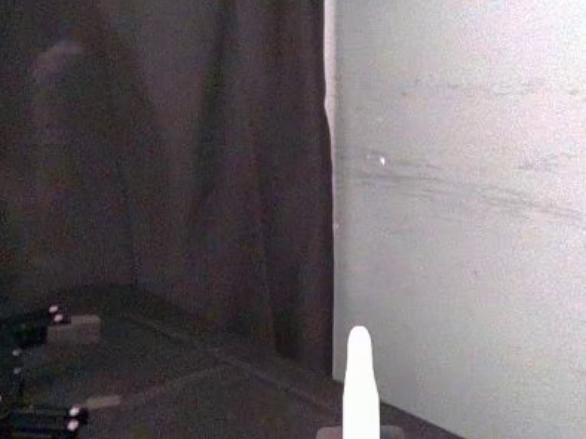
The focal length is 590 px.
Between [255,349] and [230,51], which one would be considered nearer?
[255,349]

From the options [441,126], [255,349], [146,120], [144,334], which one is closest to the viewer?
[255,349]

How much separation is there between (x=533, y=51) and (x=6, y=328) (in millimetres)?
636

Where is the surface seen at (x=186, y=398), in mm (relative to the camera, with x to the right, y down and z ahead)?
(-100, 169, 554)

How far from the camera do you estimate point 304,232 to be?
3.078 ft

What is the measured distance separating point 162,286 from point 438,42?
55.0 centimetres

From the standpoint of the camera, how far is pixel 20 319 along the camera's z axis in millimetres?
405

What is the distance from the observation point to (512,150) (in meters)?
0.738

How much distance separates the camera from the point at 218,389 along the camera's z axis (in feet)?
1.869

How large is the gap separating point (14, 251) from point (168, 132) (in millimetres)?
270

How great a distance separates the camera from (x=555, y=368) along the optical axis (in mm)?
739

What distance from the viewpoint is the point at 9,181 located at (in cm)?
79.1

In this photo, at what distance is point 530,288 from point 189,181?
20.35 inches

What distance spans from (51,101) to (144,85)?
0.420ft

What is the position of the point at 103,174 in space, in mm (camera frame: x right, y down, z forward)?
(-272, -65, 853)

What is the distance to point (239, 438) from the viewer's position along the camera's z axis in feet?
1.596

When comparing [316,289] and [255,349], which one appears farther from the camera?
[316,289]

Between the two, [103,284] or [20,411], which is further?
[103,284]

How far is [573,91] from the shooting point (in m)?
0.673

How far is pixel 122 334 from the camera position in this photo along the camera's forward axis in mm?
708

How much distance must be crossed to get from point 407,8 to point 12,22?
0.518m

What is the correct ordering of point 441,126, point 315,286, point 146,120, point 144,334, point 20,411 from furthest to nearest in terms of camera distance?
point 315,286, point 146,120, point 441,126, point 144,334, point 20,411

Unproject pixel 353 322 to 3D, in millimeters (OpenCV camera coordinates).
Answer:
(103, 175, 983)
